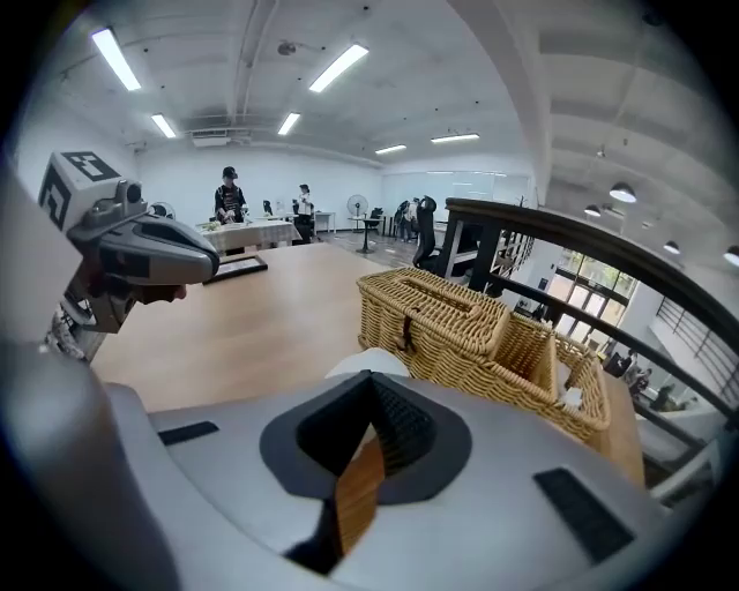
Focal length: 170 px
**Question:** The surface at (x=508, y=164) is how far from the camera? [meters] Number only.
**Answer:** 3.32

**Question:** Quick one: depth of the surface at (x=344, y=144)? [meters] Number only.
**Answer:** 4.95

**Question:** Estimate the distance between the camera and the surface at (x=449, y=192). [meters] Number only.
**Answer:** 4.70

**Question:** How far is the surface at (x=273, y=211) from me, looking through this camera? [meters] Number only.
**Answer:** 5.02

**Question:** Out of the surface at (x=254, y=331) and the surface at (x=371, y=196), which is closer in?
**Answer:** surface at (x=254, y=331)

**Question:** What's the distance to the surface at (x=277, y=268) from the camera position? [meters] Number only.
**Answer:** 0.55

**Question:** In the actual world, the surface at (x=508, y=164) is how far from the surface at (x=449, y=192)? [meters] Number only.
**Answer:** 1.90

